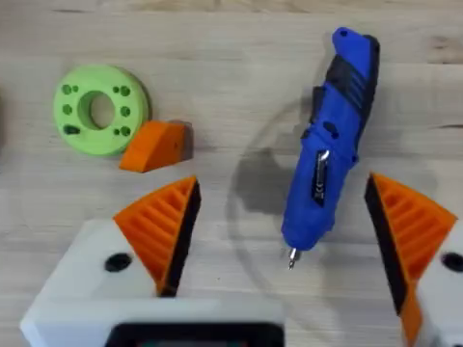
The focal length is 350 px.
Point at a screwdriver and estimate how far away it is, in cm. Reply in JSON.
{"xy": [329, 145], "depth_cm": 31.0}
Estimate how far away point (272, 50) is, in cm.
34.4
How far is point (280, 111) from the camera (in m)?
0.350
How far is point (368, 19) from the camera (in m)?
0.337
